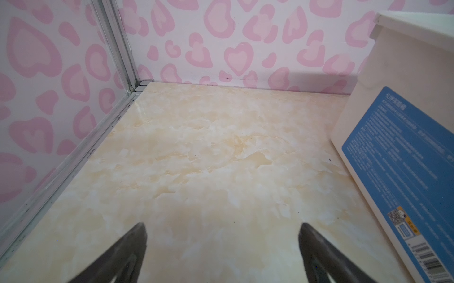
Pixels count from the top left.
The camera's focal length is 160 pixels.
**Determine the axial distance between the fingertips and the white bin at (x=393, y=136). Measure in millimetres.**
approximately 92 millimetres

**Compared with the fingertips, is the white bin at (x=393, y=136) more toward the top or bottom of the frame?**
top

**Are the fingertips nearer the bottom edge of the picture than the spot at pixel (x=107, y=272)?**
no

